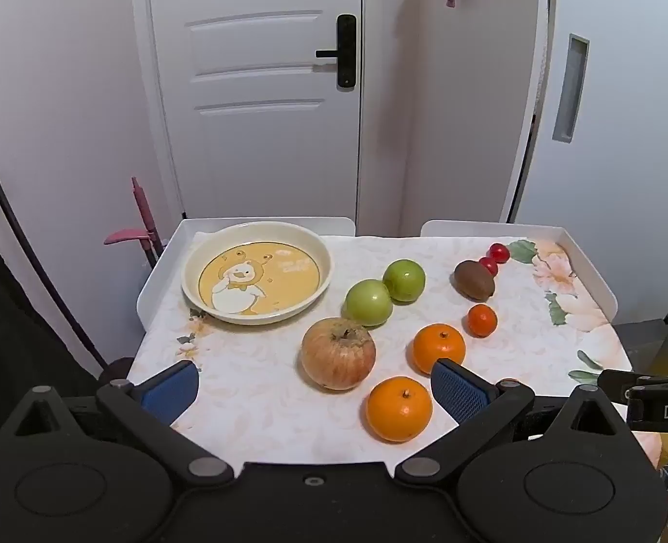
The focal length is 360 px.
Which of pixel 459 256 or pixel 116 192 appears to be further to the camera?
pixel 116 192

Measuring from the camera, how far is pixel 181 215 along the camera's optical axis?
150.5 cm

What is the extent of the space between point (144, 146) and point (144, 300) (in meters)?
1.082

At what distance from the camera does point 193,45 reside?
41.85 inches

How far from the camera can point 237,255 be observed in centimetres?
51.7

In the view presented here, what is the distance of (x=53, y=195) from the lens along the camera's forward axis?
2.327 ft

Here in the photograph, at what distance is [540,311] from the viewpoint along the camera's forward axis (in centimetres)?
44.9

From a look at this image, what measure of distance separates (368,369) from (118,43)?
128.4cm

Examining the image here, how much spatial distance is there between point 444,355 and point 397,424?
9.6cm

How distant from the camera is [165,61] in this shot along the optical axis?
42.71 inches

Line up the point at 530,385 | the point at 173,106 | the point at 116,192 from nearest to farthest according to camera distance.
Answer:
1. the point at 530,385
2. the point at 116,192
3. the point at 173,106

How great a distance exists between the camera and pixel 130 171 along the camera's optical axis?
3.679 ft

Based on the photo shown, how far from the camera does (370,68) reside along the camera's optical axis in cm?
114.8

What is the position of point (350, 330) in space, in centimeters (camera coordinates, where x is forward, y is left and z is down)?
(34.9, -1.6, 5.8)

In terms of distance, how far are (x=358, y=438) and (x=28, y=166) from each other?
2.932ft

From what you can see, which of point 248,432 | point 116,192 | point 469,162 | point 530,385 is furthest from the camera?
point 116,192

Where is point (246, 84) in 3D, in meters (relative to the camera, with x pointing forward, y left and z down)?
(1.179, 0.312, -0.695)

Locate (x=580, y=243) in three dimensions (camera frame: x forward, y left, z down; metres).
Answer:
(0.674, -0.558, -0.067)

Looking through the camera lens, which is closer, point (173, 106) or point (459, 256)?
point (459, 256)

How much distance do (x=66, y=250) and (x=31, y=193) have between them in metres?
0.208

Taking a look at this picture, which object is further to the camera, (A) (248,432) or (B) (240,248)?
(B) (240,248)

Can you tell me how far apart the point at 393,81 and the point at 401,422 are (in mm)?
1226

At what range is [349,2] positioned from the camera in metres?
0.993
